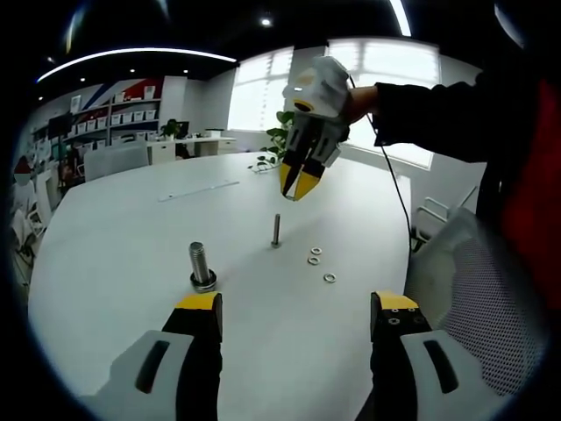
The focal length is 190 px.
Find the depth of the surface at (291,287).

It's 9.5 in away.

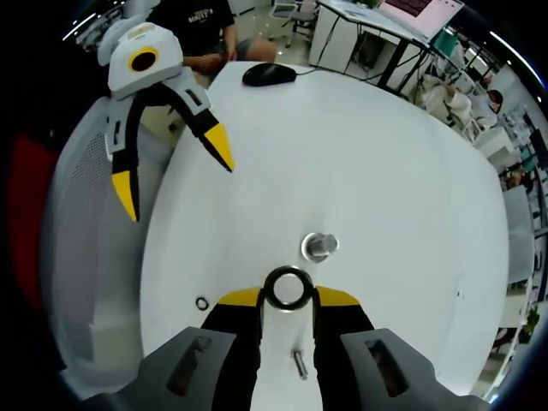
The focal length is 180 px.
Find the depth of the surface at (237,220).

It's 9.0 in away.

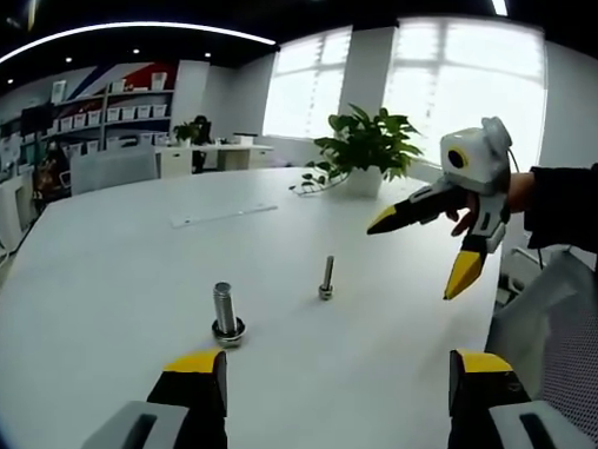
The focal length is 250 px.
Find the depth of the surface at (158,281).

It's 12.4 in away.

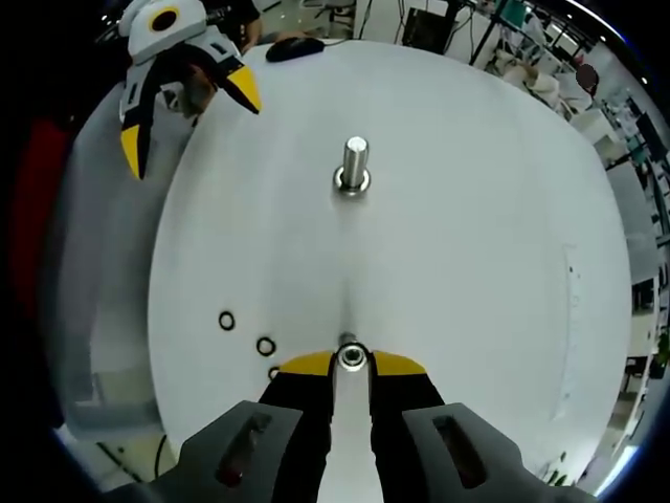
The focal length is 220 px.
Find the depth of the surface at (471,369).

It's 7.1 in away.

